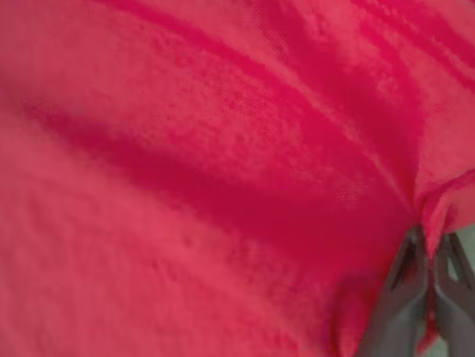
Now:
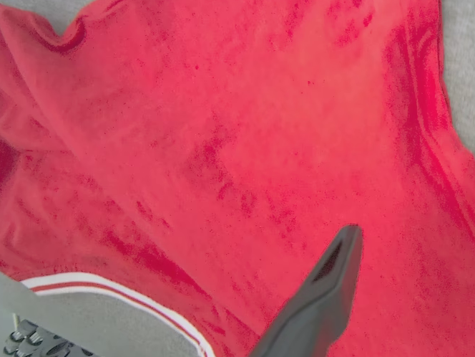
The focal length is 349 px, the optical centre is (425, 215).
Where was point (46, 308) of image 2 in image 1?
out of view
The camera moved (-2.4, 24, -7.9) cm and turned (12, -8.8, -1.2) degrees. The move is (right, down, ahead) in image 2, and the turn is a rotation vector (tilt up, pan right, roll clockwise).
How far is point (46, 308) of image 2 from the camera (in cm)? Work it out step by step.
Same point in image 1: out of view, so can't triangulate
Depth by eye ≈ 22.6 cm
